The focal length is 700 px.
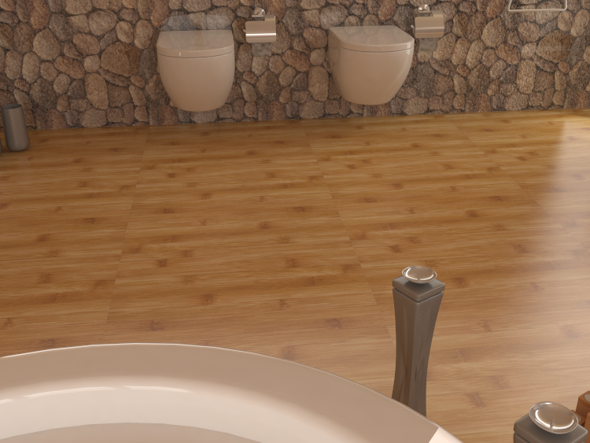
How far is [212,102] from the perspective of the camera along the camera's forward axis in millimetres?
3443

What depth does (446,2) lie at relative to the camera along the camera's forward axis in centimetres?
374

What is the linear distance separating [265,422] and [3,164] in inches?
116

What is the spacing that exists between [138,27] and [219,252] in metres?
1.65

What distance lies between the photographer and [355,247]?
8.32 feet

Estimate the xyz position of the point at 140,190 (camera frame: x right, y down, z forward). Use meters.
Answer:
(-0.67, -0.14, 3.03)

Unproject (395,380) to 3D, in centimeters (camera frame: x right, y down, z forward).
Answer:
(22, 35, 152)

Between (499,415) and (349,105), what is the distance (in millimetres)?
2472

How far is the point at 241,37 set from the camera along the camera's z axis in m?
3.68

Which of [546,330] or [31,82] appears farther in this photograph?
[31,82]

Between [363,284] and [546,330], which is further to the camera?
[363,284]

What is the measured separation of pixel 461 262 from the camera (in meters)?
2.43

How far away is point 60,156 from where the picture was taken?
3.42 m

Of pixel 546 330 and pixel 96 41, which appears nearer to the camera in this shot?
pixel 546 330

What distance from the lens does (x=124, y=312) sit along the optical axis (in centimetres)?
215

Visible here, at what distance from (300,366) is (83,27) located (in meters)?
3.20

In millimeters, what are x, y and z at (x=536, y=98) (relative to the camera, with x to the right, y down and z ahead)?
(1398, -709, 4034)

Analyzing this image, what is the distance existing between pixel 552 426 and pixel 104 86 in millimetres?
3193

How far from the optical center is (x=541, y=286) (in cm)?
228

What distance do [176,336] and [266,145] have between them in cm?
168

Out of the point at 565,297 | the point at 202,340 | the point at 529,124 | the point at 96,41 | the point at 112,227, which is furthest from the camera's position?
the point at 529,124

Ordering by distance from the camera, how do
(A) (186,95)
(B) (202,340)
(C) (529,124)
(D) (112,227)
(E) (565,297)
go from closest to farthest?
(B) (202,340), (E) (565,297), (D) (112,227), (A) (186,95), (C) (529,124)

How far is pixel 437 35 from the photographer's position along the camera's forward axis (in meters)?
3.65
